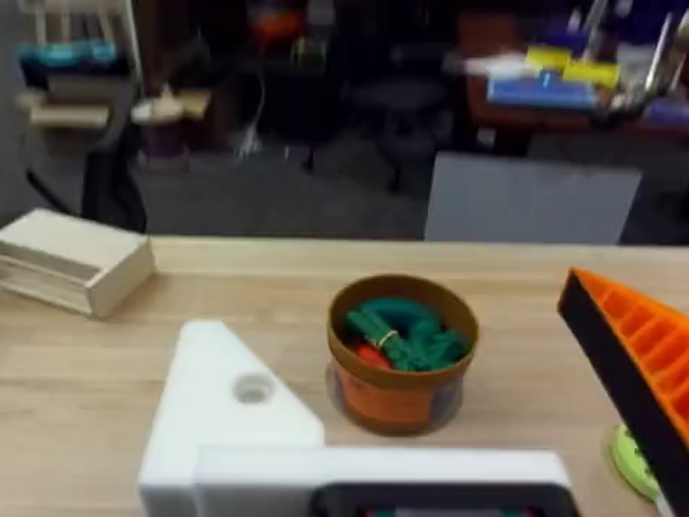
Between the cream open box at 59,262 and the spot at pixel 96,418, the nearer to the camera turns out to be the spot at pixel 96,418.
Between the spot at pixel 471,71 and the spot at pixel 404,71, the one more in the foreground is the spot at pixel 471,71.
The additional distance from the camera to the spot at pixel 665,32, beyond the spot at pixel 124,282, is 104.0 centimetres.
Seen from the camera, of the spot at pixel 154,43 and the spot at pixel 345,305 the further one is the spot at pixel 154,43.
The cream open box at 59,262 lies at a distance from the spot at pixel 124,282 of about 8.0 centimetres.
